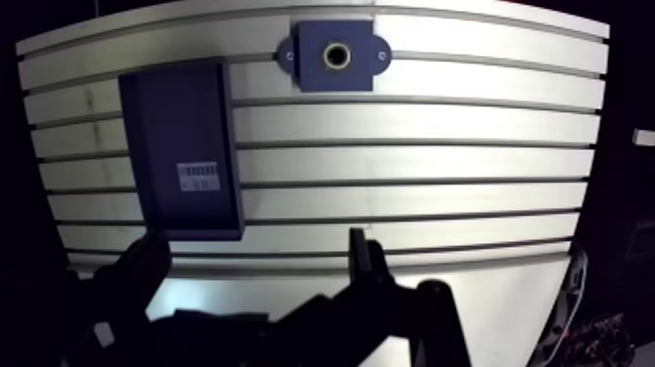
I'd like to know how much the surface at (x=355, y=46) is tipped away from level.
around 2°

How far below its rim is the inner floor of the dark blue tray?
around 2.2 cm

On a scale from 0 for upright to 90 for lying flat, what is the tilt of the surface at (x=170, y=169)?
around 90°

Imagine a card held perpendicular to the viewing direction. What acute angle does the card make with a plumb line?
around 67°

